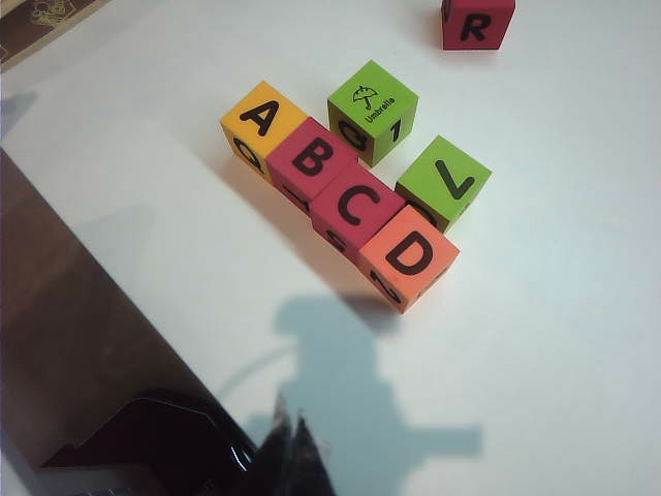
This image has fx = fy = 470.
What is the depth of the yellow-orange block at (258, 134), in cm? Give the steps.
Real size ~ 6.3 cm
Edge pixels: (240, 157), (288, 99)
Size in the image = sqrt((288 - 240)**2 + (157 - 99)**2) = 75 px
Distance from the camera = focal length * real size / size in the image = 470 * 6.3 / 75 = 39.5 cm
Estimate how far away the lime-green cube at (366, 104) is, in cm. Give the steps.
Real size ~ 6.6 cm
Edge pixels: (345, 83), (401, 140)
Size in the image = sqrt((401 - 345)**2 + (140 - 83)**2) = 80 px
Distance from the camera = focal length * real size / size in the image = 470 * 6.6 / 80 = 38.8 cm
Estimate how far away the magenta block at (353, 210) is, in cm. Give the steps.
Real size ~ 5.0 cm
Edge pixels: (325, 187), (377, 230)
Size in the image = sqrt((377 - 325)**2 + (230 - 187)**2) = 67 px
Distance from the camera = focal length * real size / size in the image = 470 * 5.0 / 67 = 35.1 cm
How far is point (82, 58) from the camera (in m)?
0.449
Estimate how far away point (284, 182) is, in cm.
36.2
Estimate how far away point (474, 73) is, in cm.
42.9
